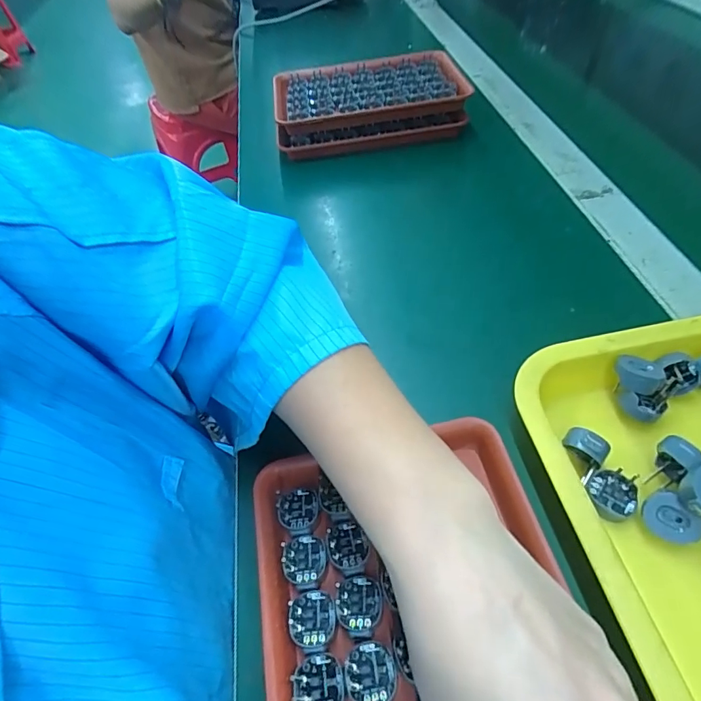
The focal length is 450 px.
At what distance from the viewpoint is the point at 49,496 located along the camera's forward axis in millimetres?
168

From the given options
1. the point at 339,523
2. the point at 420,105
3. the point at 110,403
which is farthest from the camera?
the point at 420,105

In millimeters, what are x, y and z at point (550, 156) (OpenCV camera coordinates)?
(235, -227, 533)

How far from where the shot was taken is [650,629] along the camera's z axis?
0.21m

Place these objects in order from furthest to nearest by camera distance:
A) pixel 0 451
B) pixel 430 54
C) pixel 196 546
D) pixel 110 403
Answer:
pixel 430 54, pixel 196 546, pixel 110 403, pixel 0 451

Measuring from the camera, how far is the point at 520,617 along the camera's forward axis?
0.16m

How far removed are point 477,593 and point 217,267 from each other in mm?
169

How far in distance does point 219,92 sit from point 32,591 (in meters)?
1.43

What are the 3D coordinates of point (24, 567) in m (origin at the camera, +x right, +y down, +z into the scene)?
(-0.108, 0.072, 0.150)

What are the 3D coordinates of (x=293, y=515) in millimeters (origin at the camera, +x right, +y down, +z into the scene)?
(-35, 102, 279)

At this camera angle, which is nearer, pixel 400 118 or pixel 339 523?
pixel 339 523

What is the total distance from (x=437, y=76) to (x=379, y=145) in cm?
12.5

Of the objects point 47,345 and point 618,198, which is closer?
point 47,345

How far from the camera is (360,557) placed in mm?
259

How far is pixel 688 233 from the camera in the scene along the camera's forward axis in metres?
0.59

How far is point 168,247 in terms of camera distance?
212 mm

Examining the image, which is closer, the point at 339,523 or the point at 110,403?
the point at 110,403

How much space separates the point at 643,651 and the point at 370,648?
0.411ft

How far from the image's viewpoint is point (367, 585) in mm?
251

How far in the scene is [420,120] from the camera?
57.4 centimetres

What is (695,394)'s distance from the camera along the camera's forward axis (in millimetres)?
307

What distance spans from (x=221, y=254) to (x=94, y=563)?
0.14 meters

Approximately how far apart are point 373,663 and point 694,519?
0.608 ft
